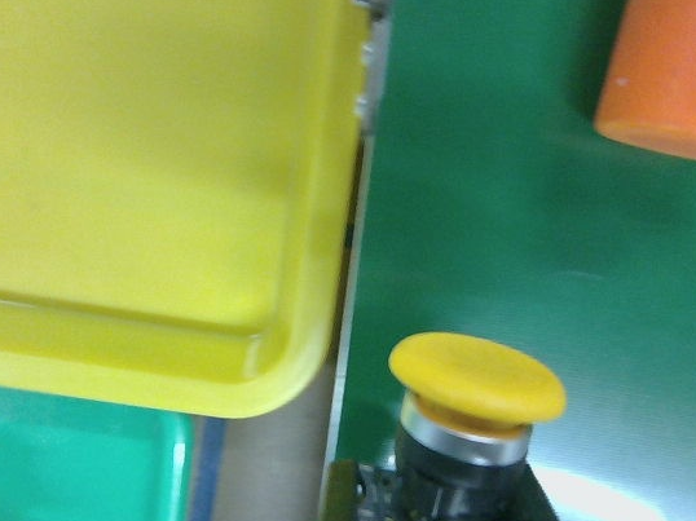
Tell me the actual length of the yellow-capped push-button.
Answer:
4.0 cm
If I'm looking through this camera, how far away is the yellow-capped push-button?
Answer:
13.3 cm
